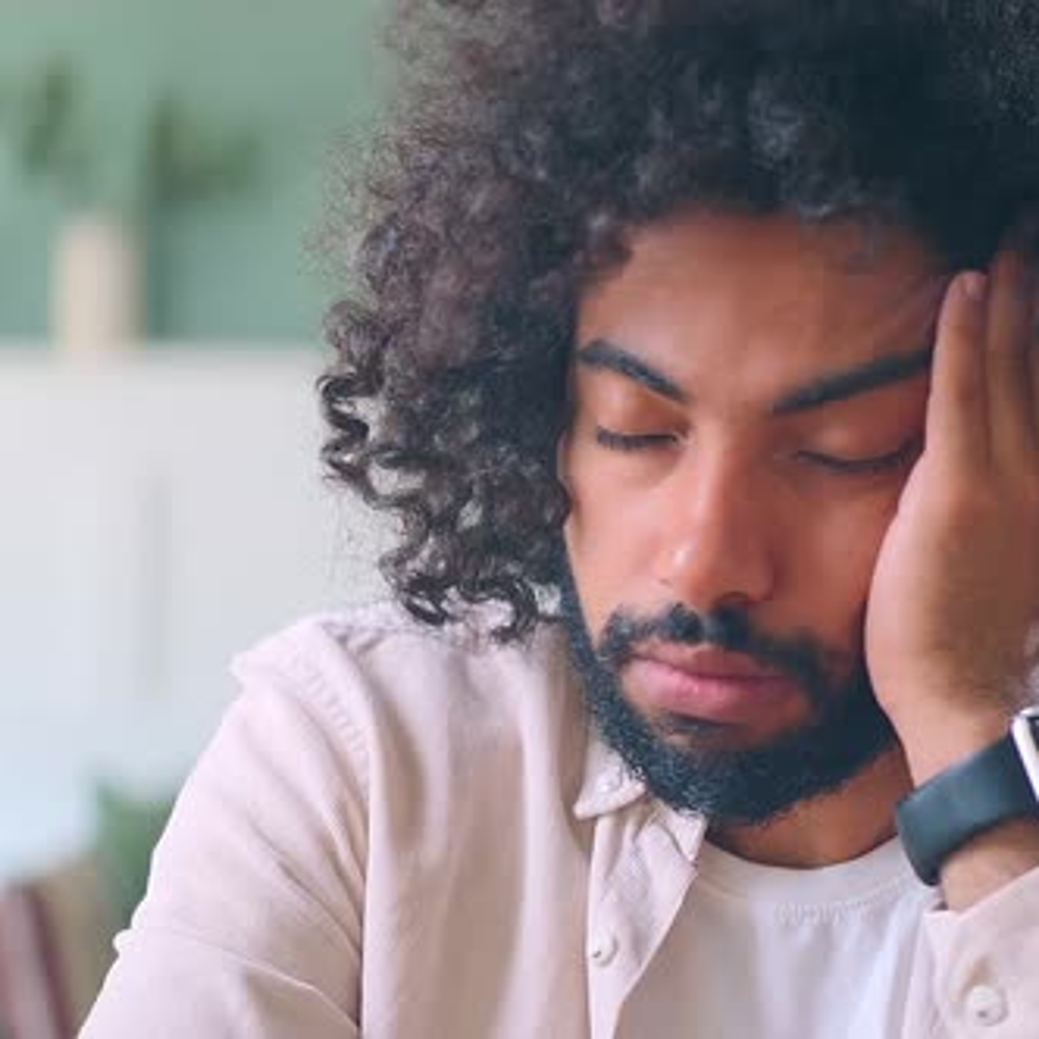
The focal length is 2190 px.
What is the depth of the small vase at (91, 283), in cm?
314.3
